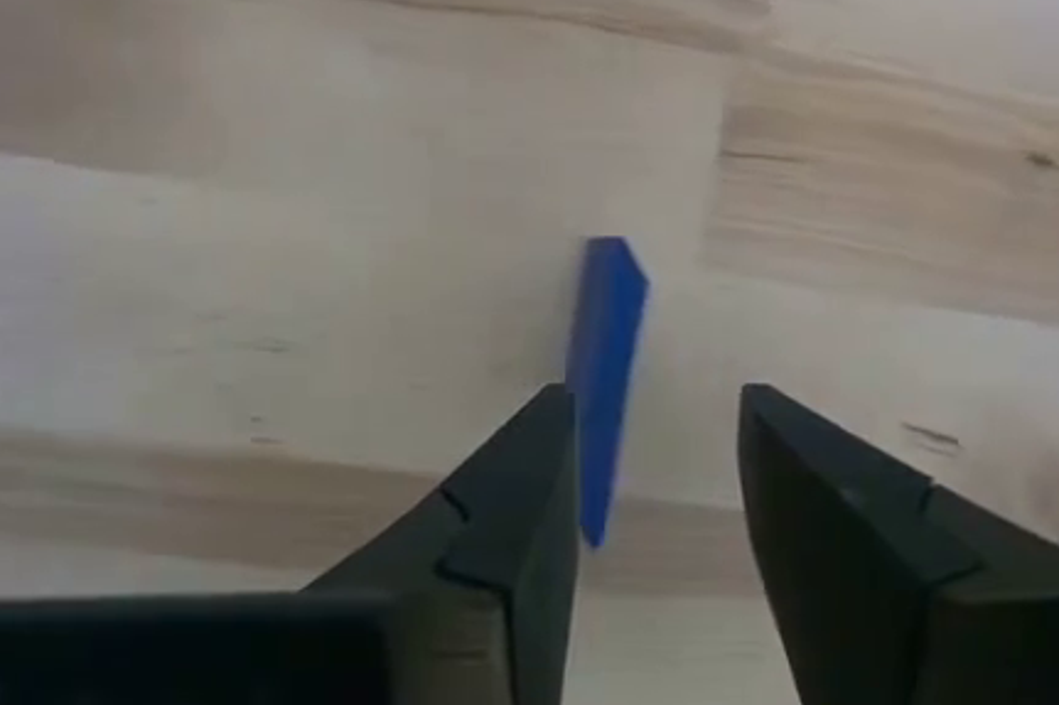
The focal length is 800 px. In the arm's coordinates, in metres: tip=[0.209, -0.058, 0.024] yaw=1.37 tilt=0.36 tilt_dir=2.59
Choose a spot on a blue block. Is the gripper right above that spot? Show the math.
Blue block: pixel (613, 296)
Going straight down, the gripper lands at: (631, 381)
Gap right in the picture ≈ -0.005 m
Gap up in the picture ≈ 0.016 m
Picture right, in the arm's axes = (cos(yaw), sin(yaw)) = (cos(1.37), sin(1.37)) = (0.199, 0.980)
Picture up, in the arm's axes = (-sin(yaw), cos(yaw)) = (-0.980, 0.199)
Move = gap right × picture right + gap up × picture up = -0.005 × (0.199, 0.980) + 0.016 × (-0.980, 0.199) = (-0.017, -0.002) m
Target = tip + move = (0.209, -0.058) + (-0.017, -0.002) = (0.192, -0.060) m
Distance to move = √((-0.017)² + (-0.002)²) = 0.017 m
Lined up (within 0.02 m)? 0.017 < 0.02, so yes
